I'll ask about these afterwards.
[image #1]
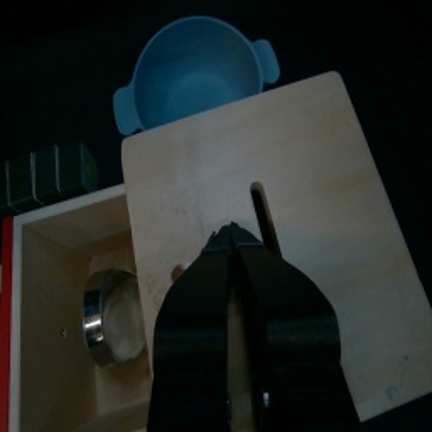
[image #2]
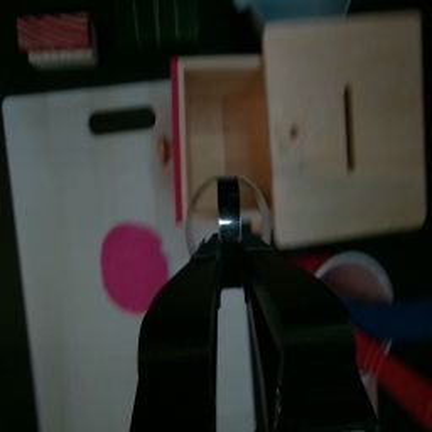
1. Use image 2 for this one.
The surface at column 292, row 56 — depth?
About 23.8 cm
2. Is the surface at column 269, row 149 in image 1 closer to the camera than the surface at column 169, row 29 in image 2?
Yes
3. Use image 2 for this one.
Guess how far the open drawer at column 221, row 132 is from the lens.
About 33.0 cm
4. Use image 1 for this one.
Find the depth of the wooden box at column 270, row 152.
About 15.2 cm
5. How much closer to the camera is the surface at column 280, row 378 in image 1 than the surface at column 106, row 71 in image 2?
24.2 cm
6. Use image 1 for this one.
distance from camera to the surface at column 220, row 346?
About 7.0 cm
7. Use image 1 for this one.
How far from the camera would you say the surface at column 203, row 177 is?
About 14.8 cm
